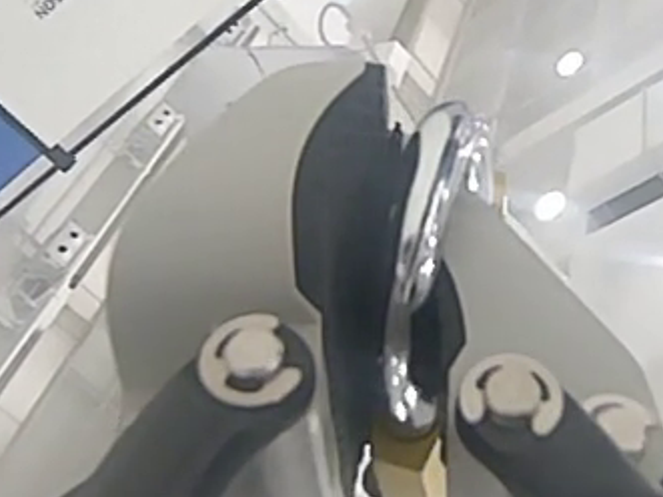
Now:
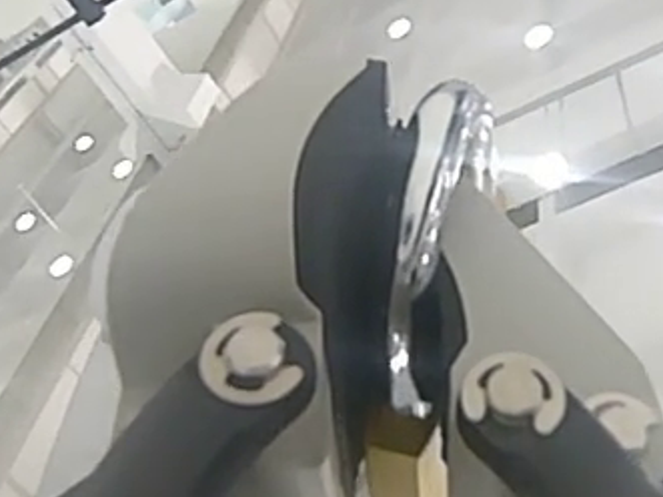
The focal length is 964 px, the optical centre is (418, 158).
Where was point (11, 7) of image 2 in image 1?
out of view
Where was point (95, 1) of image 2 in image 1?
out of view
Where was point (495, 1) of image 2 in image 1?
out of view
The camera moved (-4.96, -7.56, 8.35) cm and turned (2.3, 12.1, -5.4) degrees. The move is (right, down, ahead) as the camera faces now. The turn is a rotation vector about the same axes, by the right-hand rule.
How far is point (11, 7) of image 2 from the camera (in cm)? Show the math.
Same point in image 1: out of view, so can't triangulate
Estimated depth ~ 342.4 cm
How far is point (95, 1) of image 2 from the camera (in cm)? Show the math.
Same point in image 1: out of view, so can't triangulate
Estimated depth ~ 339.1 cm
